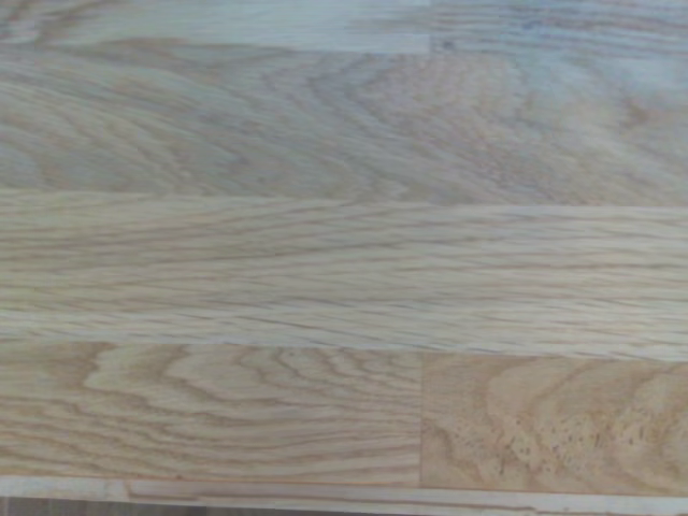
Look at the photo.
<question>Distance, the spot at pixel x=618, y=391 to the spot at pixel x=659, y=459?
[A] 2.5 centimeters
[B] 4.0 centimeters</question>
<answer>A</answer>
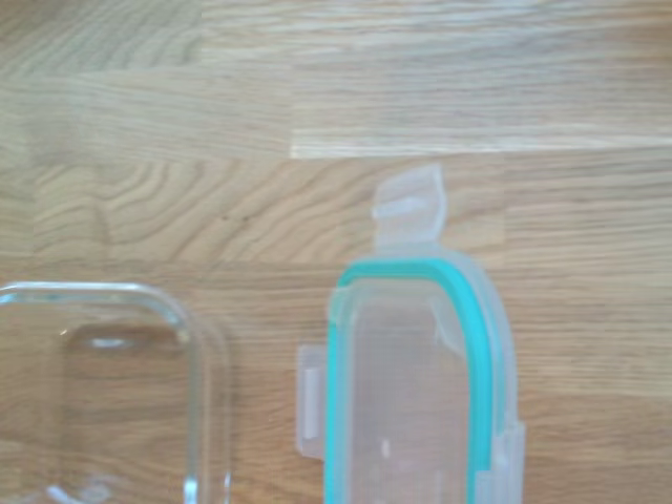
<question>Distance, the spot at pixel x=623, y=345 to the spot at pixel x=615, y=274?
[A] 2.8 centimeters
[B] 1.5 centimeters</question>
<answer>A</answer>
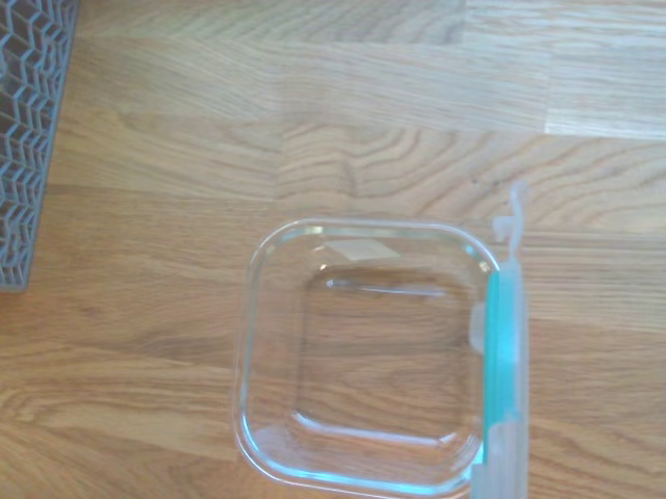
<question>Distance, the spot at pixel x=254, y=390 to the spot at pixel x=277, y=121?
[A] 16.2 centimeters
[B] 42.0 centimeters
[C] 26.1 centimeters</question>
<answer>A</answer>
